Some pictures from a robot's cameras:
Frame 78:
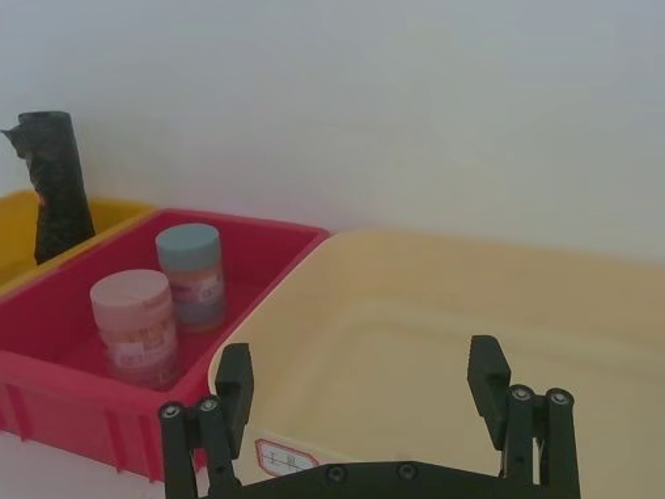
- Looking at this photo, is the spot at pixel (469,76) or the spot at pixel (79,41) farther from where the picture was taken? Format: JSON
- {"value": "spot at pixel (79,41)"}
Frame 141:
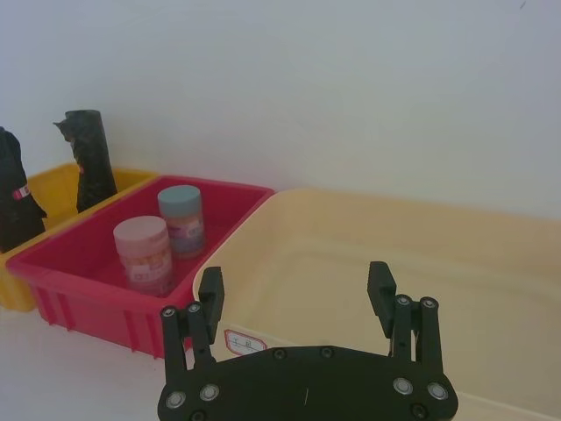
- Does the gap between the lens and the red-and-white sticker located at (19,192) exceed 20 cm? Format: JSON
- {"value": true}
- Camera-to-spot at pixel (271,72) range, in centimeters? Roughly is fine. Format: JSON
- {"value_cm": 40}
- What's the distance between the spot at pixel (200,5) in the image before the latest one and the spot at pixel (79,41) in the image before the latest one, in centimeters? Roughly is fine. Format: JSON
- {"value_cm": 14}
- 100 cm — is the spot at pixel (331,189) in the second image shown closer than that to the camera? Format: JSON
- {"value": true}
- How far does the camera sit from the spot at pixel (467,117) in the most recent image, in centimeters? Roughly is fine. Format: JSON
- {"value_cm": 35}
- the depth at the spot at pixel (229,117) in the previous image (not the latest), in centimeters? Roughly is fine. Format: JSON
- {"value_cm": 46}
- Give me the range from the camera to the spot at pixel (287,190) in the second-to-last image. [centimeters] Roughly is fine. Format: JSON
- {"value_cm": 46}
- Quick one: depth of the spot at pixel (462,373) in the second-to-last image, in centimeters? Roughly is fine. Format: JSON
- {"value_cm": 37}
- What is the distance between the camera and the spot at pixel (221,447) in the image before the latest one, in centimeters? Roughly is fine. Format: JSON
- {"value_cm": 14}
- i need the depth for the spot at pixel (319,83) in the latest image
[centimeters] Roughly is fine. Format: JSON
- {"value_cm": 39}
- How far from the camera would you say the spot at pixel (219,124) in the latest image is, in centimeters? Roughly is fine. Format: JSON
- {"value_cm": 45}
